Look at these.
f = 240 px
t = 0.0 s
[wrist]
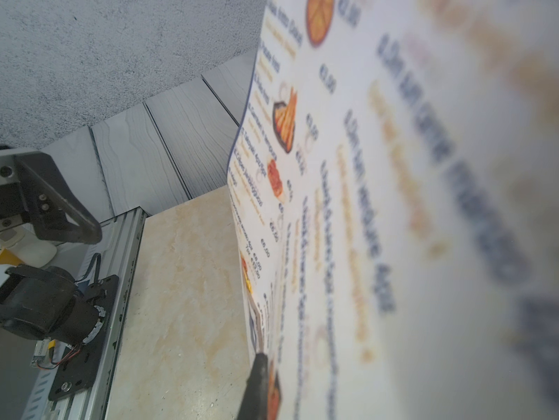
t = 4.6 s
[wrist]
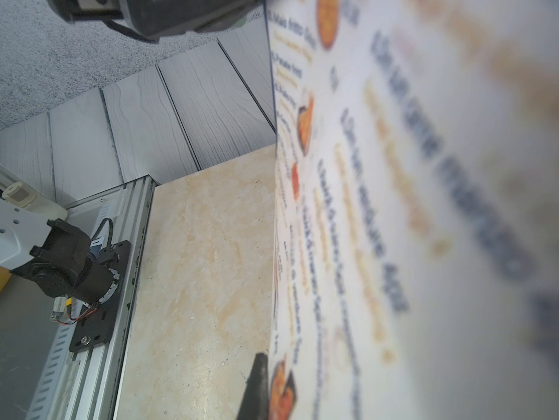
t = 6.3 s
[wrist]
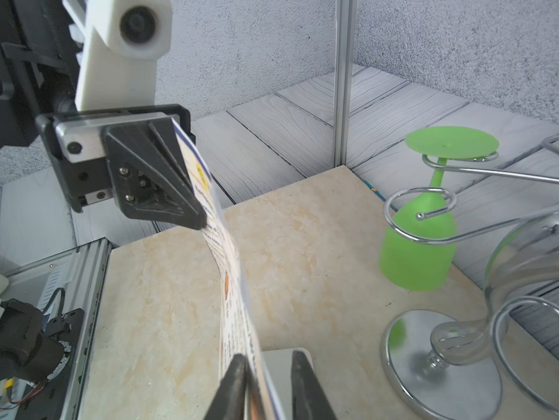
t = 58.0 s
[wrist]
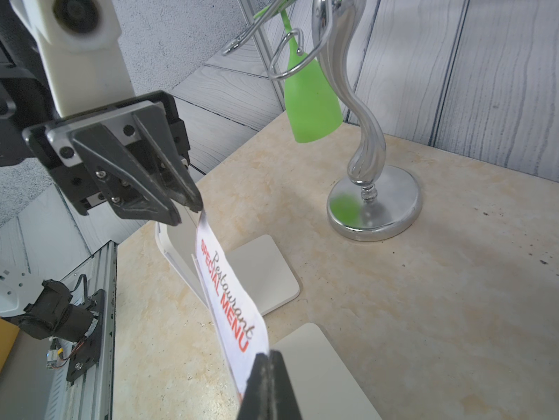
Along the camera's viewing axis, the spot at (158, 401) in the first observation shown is 11.9 inches out.
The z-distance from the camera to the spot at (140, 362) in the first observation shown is 13.6 inches.
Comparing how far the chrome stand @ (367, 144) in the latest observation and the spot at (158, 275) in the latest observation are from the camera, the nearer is the chrome stand @ (367, 144) in the latest observation.
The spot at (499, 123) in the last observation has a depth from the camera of 13.8 inches.
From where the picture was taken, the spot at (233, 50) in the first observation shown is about 18.6 inches away.
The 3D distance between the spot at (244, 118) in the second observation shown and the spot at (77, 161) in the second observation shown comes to 16.2 inches.
